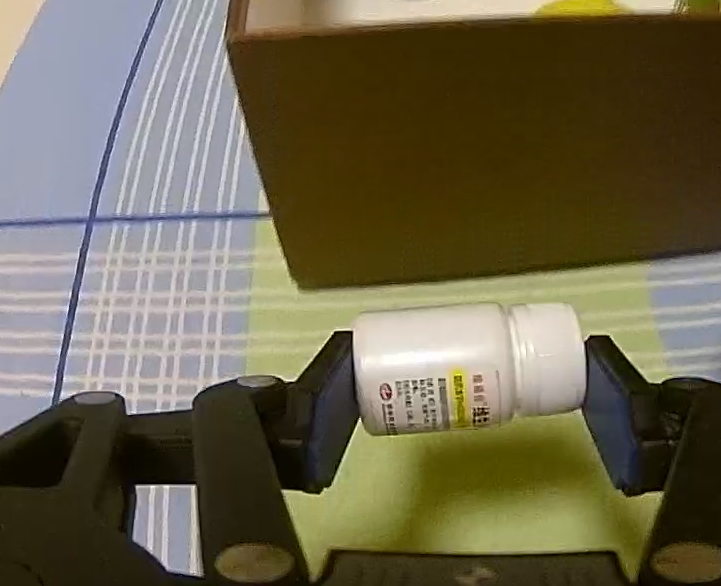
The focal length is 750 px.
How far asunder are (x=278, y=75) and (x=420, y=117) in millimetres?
40

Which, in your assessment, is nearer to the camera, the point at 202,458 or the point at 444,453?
the point at 202,458

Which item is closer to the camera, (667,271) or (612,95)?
(612,95)

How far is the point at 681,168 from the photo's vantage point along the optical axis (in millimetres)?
217

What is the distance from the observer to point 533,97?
189mm

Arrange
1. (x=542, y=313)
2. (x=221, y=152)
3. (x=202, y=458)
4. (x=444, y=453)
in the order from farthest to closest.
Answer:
(x=221, y=152), (x=444, y=453), (x=542, y=313), (x=202, y=458)

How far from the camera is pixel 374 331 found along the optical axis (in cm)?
15.0

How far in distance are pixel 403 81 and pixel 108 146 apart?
0.599 feet

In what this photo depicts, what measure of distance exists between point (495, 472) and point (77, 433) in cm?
16.6

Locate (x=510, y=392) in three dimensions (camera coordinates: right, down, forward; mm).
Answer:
(29, 20, 145)

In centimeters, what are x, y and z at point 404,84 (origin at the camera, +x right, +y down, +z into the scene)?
(1.1, -5.2, 18.3)

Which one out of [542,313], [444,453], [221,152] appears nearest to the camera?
[542,313]

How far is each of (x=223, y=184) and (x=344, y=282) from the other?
72mm

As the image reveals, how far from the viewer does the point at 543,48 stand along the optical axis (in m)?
0.173

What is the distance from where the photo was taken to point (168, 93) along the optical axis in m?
0.328

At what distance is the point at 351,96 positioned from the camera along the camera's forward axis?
187mm

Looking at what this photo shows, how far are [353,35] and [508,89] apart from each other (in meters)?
0.044

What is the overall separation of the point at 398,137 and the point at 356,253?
0.061m

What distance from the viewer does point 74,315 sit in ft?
0.908

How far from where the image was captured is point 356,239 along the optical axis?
0.245 metres

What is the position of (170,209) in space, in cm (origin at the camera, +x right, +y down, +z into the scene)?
(-7.8, -3.2, 29.7)

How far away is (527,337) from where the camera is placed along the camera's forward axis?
0.146m

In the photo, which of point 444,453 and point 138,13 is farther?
point 138,13
